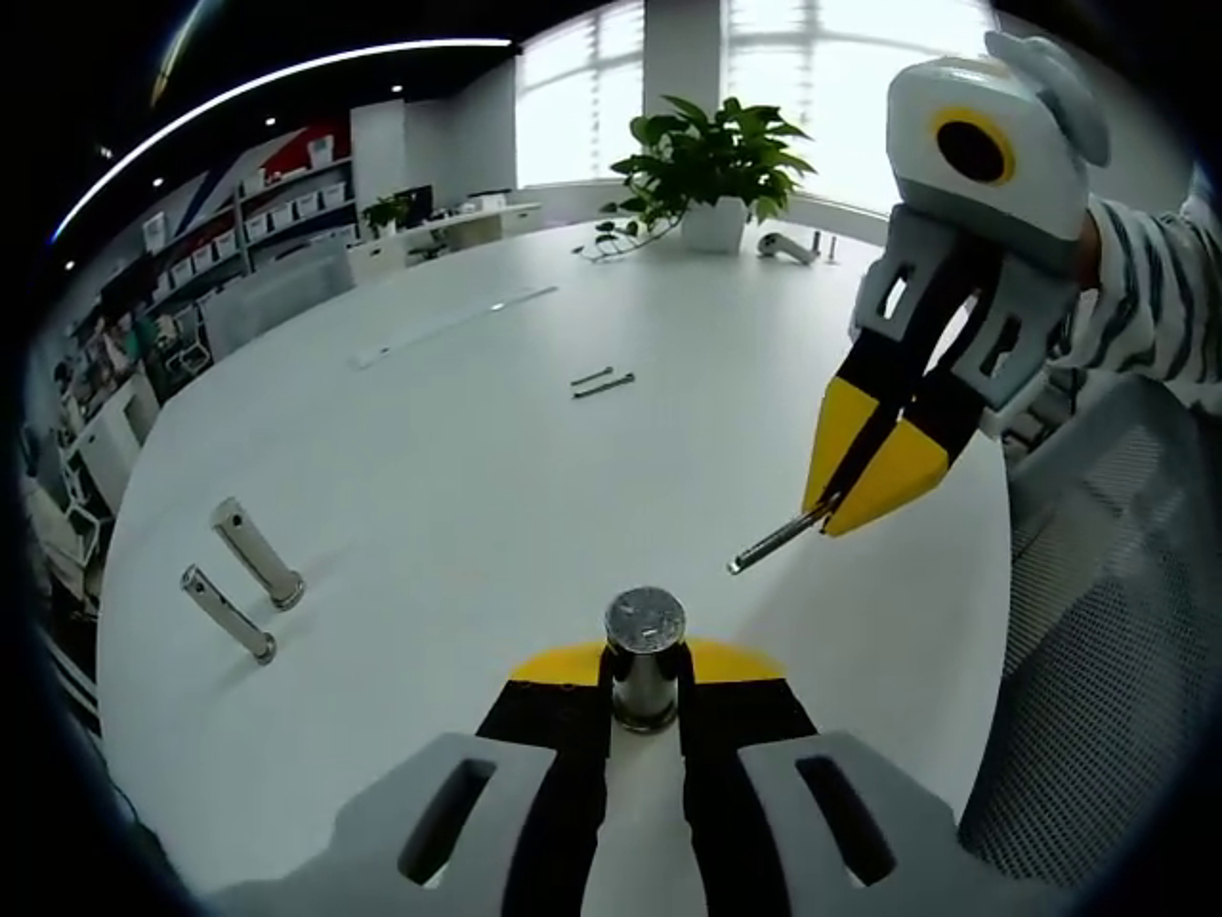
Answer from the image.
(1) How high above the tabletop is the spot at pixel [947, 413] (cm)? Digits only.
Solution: 10.3
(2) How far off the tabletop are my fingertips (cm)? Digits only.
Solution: 3.4
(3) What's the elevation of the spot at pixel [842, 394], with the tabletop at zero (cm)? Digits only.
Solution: 9.2
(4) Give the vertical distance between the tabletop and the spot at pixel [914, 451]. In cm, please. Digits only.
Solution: 9.0
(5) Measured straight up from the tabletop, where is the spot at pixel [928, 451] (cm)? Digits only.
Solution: 9.3
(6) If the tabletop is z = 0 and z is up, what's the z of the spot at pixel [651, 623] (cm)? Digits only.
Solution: 6.4
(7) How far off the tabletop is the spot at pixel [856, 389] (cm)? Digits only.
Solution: 9.5
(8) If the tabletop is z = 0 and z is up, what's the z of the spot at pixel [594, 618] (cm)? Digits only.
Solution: 0.0
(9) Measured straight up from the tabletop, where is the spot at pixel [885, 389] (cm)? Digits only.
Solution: 9.8
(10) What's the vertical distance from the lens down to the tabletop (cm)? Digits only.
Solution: 15.4
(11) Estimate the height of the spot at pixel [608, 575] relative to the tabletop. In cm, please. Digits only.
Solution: 0.0
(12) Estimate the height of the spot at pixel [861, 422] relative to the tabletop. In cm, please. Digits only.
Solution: 8.8
